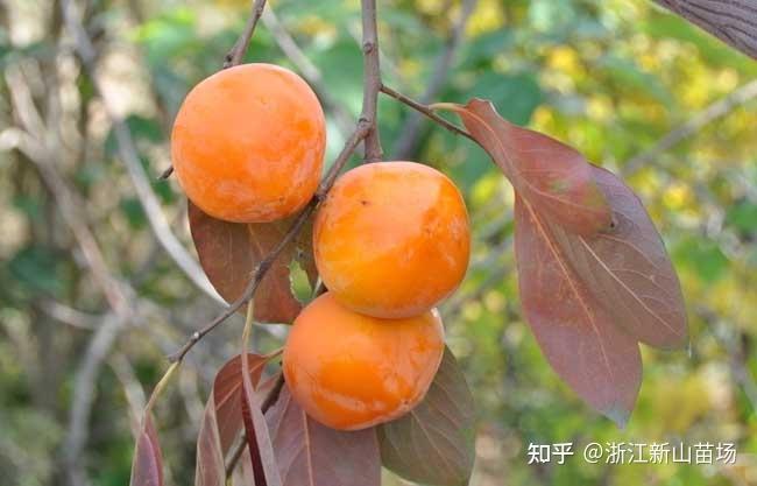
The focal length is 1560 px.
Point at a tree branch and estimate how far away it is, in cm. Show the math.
Position in the image: (282, 243)
Endpoints: (172, 361), (368, 126)
Size in pixels = √((368 - 172)² + (361 - 126)²) = 306 px
Actual size ≈ 12.0 cm
Depth = focal length · actual size / size in pixels = 1560 · 12.0 / 306 = 61.2 cm
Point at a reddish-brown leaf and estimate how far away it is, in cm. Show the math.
Position in the image: (573, 322)
Endpoints: (517, 196), (627, 417)
Size in pixels = √((627 - 517)² + (417 - 196)²) = 247 px
Actual size ≈ 10.2 cm
Depth = focal length · actual size / size in pixels = 1560 · 10.2 / 247 = 64.4 cm
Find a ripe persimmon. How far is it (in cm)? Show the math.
Position in the image: (249, 143)
Endpoints: (220, 218), (278, 67)
Size in pixels = √((278 - 220)² + (218 - 67)²) = 162 px
Actual size ≈ 6.2 cm
Depth = focal length · actual size / size in pixels = 1560 · 6.2 / 162 = 59.7 cm
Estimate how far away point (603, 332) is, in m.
0.645
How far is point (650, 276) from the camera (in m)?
0.631
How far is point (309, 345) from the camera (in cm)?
61.3
